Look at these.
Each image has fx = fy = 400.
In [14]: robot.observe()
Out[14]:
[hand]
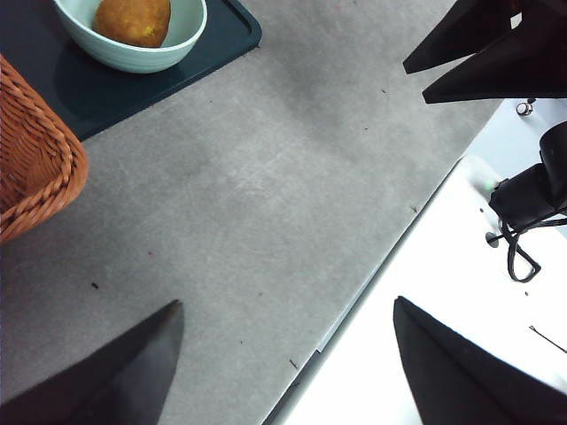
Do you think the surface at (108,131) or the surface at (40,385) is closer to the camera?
surface at (40,385)
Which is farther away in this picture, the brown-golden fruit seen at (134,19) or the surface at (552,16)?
brown-golden fruit seen at (134,19)
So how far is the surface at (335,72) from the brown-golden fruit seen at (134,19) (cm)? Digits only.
23.6
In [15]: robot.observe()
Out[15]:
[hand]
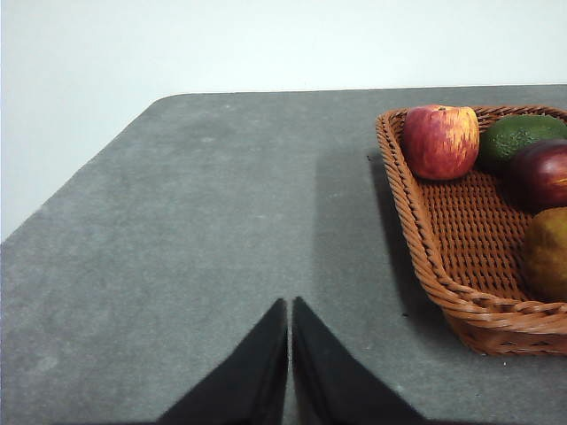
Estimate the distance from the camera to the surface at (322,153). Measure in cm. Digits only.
48.9
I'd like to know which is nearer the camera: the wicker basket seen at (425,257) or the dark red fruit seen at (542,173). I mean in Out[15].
wicker basket
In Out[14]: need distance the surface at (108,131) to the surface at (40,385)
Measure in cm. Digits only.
29.2
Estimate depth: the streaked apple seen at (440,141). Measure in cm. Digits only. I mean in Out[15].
35.8
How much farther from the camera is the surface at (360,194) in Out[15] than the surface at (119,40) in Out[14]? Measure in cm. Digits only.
7.0
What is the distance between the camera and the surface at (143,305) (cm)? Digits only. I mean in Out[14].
29.0
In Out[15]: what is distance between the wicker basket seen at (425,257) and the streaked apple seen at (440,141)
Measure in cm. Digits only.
16.8
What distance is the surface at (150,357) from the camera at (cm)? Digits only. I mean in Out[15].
24.8
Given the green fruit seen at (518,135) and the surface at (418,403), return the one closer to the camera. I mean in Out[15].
surface at (418,403)
